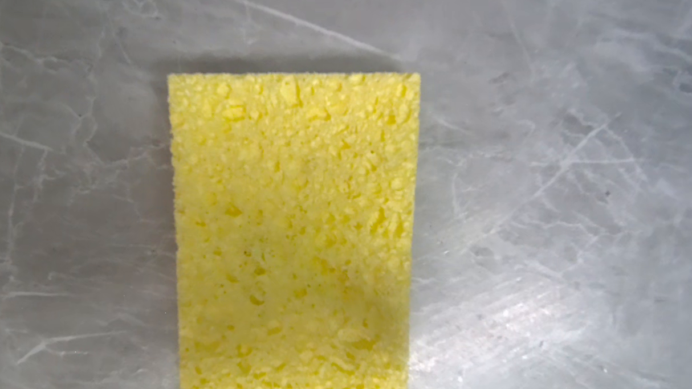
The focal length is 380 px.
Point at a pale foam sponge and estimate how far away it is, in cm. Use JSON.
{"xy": [292, 150], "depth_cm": 11.6}
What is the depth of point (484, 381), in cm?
14.0
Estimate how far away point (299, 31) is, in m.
0.126
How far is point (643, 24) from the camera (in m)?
0.123
